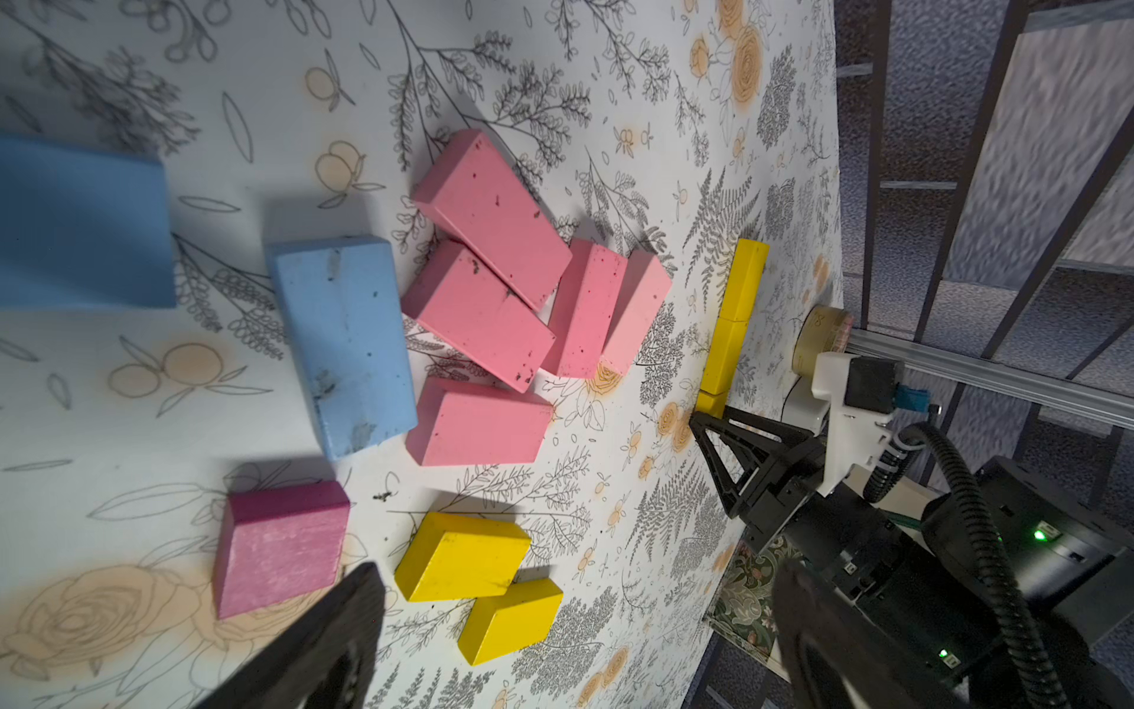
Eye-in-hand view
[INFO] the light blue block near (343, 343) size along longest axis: 6.1 cm
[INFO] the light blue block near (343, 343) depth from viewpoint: 11.4 cm
